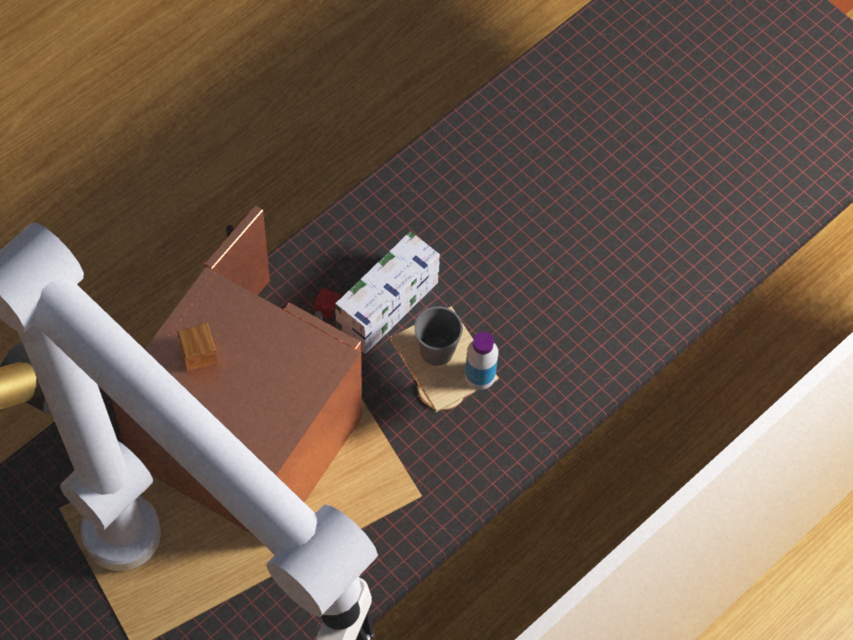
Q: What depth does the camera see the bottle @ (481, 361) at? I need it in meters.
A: ~2.97 meters
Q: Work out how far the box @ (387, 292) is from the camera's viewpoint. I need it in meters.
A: ~3.14 meters
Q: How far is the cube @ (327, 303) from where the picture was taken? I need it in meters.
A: ~3.20 meters
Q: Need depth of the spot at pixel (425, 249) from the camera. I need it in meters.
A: ~3.17 meters
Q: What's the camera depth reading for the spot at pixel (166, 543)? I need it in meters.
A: ~3.04 meters
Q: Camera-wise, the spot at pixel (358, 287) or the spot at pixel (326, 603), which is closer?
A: the spot at pixel (326, 603)
